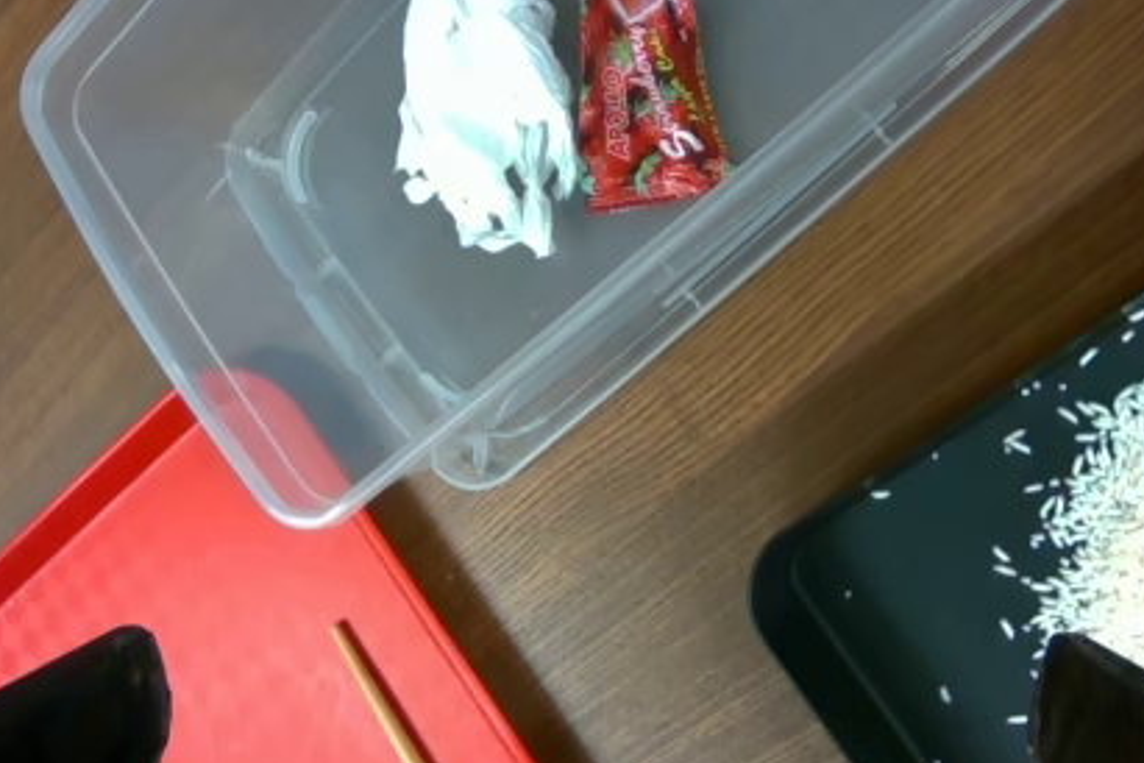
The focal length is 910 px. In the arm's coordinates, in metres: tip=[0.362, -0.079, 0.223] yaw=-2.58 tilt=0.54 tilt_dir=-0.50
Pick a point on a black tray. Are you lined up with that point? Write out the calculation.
Black tray: at (914, 683)
Where the gripper would land: (786, 463)
Gap right in the picture ≈ 0.042 m
Gap up in the picture ≈ -0.072 m
Picture right, in the arm's axes = (cos(yaw), sin(yaw)) = (cos(-2.58), sin(-2.58)) = (-0.846, -0.533)
Picture up, in the arm's axes = (-sin(yaw), cos(yaw)) = (0.533, -0.846)
Move = gap right × picture right + gap up × picture up = 0.042 × (-0.846, -0.533) + (-0.072) × (0.533, -0.846) = (-0.074, 0.039) m
Goal = tip + move = (0.362, -0.079) + (-0.074, 0.039) = (0.288, -0.040) m
Length of the move = √((-0.074)² + 0.039²) = 0.084 m
Lined up (within 0.02 m)? 0.084 ≥ 0.02, so no
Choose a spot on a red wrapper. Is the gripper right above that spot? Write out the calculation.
Red wrapper: at (636, 40)
Where the gripper would land: (786, 463)
Gap right in the picture ≈ -0.049 m
Gap up in the picture ≈ 0.147 m
Picture right, in the arm's axes = (cos(yaw), sin(yaw)) = (cos(-2.58), sin(-2.58)) = (-0.846, -0.533)
Picture up, in the arm's axes = (-sin(yaw), cos(yaw)) = (0.533, -0.846)
Move = gap right × picture right + gap up × picture up = -0.049 × (-0.846, -0.533) + 0.147 × (0.533, -0.846) = (0.120, -0.098) m
Goal = tip + move = (0.362, -0.079) + (0.120, -0.098) = (0.482, -0.177) m
Length of the move = √(0.120² + (-0.098)²) = 0.155 m
Lined up (within 0.02 m)? 0.155 ≥ 0.02, so no
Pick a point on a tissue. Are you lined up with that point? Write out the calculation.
Tissue: at (482, 109)
Where the gripper would land: (786, 463)
Gap right in the picture ≈ -0.104 m
Gap up in the picture ≈ 0.124 m
Picture right, in the arm's axes = (cos(yaw), sin(yaw)) = (cos(-2.58), sin(-2.58)) = (-0.846, -0.533)
Picture up, in the arm's axes = (-sin(yaw), cos(yaw)) = (0.533, -0.846)
Move = gap right × picture right + gap up × picture up = -0.104 × (-0.846, -0.533) + 0.124 × (0.533, -0.846) = (0.154, -0.049) m
Goal = tip + move = (0.362, -0.079) + (0.154, -0.049) = (0.516, -0.128) m
Length of the move = √(0.154² + (-0.049)²) = 0.162 m
Lined up (within 0.02 m)? 0.162 ≥ 0.02, so no
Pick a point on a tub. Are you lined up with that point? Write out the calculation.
Tub: at (249, 374)
Where the gripper would land: (786, 463)
Gap right in the picture ≈ -0.161 m
Gap up in the picture ≈ 0.030 m
Picture right, in the arm's axes = (cos(yaw), sin(yaw)) = (cos(-2.58), sin(-2.58)) = (-0.846, -0.533)
Picture up, in the arm's axes = (-sin(yaw), cos(yaw)) = (0.533, -0.846)
Move = gap right × picture right + gap up × picture up = -0.161 × (-0.846, -0.533) + 0.030 × (0.533, -0.846) = (0.152, 0.060) m
Goal = tip + move = (0.362, -0.079) + (0.152, 0.060) = (0.514, -0.019) m
Length of the move = √(0.152² + 0.060²) = 0.163 m
Lined up (within 0.02 m)? 0.163 ≥ 0.02, so no
